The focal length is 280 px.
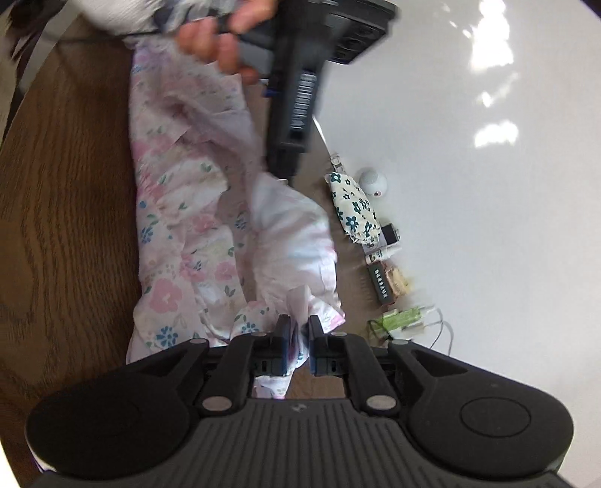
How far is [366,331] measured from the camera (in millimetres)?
485

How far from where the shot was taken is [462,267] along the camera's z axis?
653 millimetres

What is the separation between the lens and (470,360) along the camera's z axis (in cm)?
60.9

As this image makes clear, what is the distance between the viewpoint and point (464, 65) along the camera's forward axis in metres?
0.67

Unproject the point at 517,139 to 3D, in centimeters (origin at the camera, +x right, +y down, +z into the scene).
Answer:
(64.4, -34.1, 59.2)

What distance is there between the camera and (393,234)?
693 millimetres

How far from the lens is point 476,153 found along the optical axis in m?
0.65

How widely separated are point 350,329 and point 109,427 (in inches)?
15.67

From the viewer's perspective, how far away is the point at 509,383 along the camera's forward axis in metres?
0.05

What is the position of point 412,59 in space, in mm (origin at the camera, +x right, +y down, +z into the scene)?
(395, -689, 758)

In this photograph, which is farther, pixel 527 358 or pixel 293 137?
pixel 527 358

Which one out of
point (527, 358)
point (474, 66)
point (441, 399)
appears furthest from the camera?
point (474, 66)

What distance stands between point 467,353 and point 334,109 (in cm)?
87.0

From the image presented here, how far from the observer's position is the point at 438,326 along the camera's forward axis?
2.179 ft

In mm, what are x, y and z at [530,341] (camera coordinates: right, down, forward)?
(615, 232, 533)

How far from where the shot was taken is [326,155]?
843 mm

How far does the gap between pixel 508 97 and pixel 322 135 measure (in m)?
0.66

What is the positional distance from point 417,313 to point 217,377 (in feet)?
1.94

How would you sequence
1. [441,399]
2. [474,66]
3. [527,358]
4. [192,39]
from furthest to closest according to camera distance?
[474,66] > [527,358] > [192,39] > [441,399]

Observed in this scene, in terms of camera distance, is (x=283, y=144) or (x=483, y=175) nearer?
(x=283, y=144)

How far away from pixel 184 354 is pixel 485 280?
0.75 metres

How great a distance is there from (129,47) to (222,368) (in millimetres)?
308
